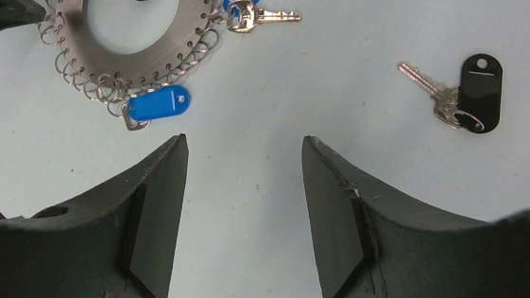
**Question:** Suppose a fan blew on the black tag at (479, 109) from the side that faces away from the centre of the picture. Which way would it get pushed, left or right?
**Answer:** left

**Question:** Which side edge, right or left, would the black tag at (479, 109) leave the frame through if it took the longest horizontal path out?
**Answer:** left

**Question:** Hand placement for shoving the solid blue tag at (170, 100) toward the gripper: left or right side of it, from the camera's view?
**Answer:** left

**Question:** For the quickest grab of the solid blue tag at (170, 100), should the gripper parked at the left or right edge of the picture be used?
**Answer:** left

